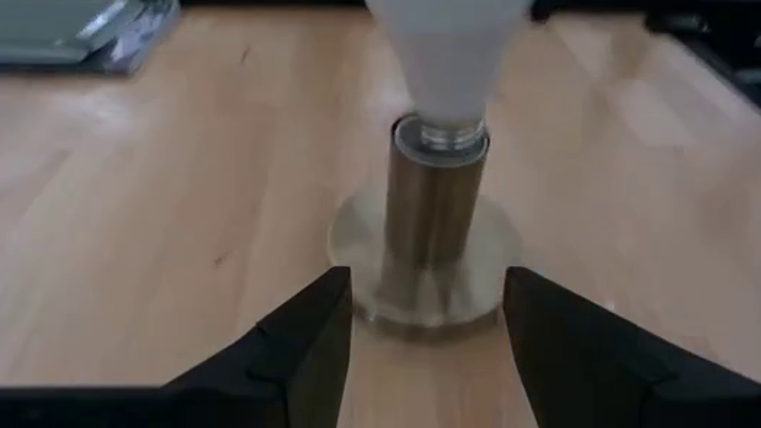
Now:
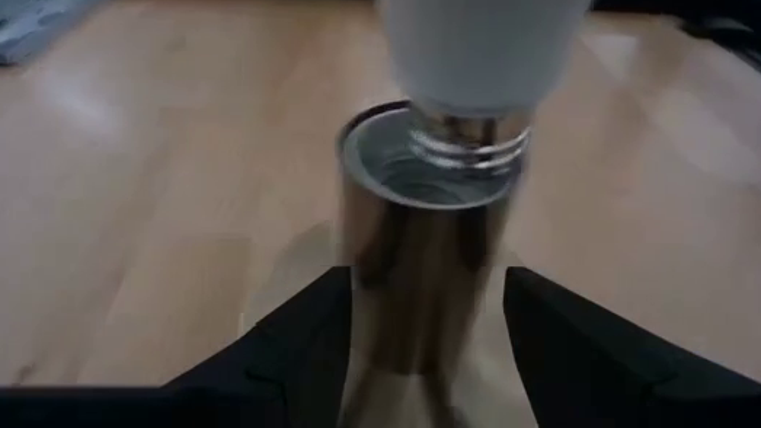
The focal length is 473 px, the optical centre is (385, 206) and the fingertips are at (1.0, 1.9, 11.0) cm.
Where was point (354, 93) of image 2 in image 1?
[383, 86]
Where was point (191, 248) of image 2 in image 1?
[297, 195]
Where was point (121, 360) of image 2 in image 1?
[270, 255]
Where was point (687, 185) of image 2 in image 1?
[631, 150]
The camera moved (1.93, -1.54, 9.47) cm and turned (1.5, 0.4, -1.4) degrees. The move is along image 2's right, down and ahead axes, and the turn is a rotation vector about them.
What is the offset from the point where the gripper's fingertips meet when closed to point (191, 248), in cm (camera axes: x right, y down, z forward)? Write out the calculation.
Match in image 1: (297, 195)
Lens distortion: small
Without the rotation = (297, 195) rotated by (-1.5, -0.4, 1.4) degrees = (294, 205)
Parallax in x = 294 - 191 = 103 px
Pixels from centre = 294 - 385 = -91 px
Depth = (focal length * move right - pixels from centre * move ahead) / parallax = (473 * 1.93 - (-91) * 9.47) / 103 = (912.89 - (-861.77)) / 103 = 1774.66 / 103 = 17.2 cm
Right of the camera = (x - centre x) * depth / focal length = (191 - 385) * 17.2 / 473 = -7.1 cm
Down from the camera = (y - centre y) * depth / focal length = (248 - 206) * 17.2 / 473 = 1.5 cm
From the fingertips = (right, down, depth) - fingertips = (-7.1, 1.5, 17.2) - (1.0, 1.9, 11.0) = (-8.1, -0.4, 6.2) cm
If I closed now, would that point be between the fingertips? no
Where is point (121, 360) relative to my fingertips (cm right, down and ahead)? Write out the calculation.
Match in image 1: (270, 255)
Lens distortion: small
Without the rotation = (270, 255) rotated by (-1.5, -0.4, 1.4) degrees = (265, 265)
Parallax in x = 265 - 121 = 144 px
Pixels from centre = 265 - 385 = -120 px
Depth = (focal length * move right - pixels from centre * move ahead) / parallax = (473 * 1.93 - (-120) * 9.47) / 144 = (912.89 - (-1136.4)) / 144 = 2049.29 / 144 = 14.2 cm
Right of the camera = (x - centre x) * depth / focal length = (121 - 385) * 14.2 / 473 = -7.9 cm
Down from the camera = (y - centre y) * depth / focal length = (360 - 206) * 14.2 / 473 = 4.6 cm
From the fingertips = (right, down, depth) - fingertips = (-7.9, 4.6, 14.2) - (1.0, 1.9, 11.0) = (-8.9, 2.7, 3.2) cm
If I closed now, would that point be between the fingertips? no
